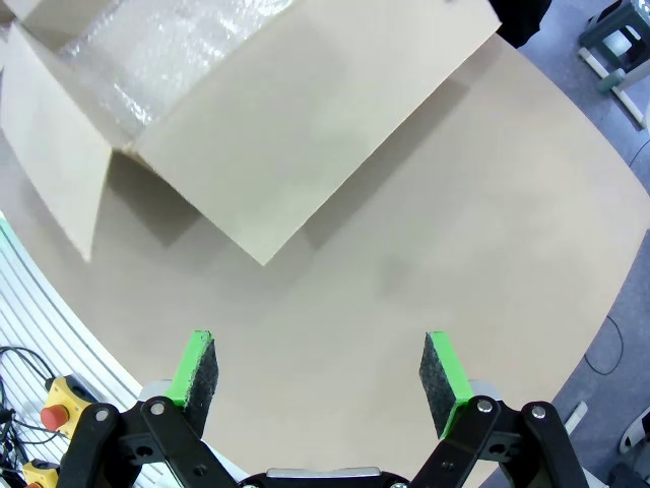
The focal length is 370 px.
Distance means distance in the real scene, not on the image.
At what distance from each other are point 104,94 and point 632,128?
1966mm

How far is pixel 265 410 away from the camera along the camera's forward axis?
0.360m

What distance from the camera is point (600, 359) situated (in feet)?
3.975

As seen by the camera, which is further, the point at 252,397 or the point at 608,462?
the point at 608,462

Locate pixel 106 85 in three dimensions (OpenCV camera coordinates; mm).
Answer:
(-263, -198, 355)

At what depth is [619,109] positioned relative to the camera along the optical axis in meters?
1.237

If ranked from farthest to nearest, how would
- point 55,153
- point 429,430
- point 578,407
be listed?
point 578,407 → point 429,430 → point 55,153

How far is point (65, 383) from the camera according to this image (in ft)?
1.538

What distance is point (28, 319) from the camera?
0.508 m

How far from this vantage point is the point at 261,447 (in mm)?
358

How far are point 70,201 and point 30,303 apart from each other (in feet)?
1.365

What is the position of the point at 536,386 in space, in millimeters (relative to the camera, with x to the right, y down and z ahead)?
(247, 159, 361)

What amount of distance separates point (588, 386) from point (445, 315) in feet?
4.597

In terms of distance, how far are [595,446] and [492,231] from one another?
1.630 m

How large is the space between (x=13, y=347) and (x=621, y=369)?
2082mm

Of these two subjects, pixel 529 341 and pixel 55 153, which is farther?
pixel 529 341

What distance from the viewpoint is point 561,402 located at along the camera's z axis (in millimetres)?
1205

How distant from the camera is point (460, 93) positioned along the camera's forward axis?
0.373 m

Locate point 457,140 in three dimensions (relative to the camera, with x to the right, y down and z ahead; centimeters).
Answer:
(14.4, -12.0, 37.1)

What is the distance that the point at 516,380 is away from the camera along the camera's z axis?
36.1cm

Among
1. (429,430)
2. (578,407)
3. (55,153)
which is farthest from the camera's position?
(578,407)

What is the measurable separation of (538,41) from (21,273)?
192.9cm

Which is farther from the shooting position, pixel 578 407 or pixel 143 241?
pixel 578 407
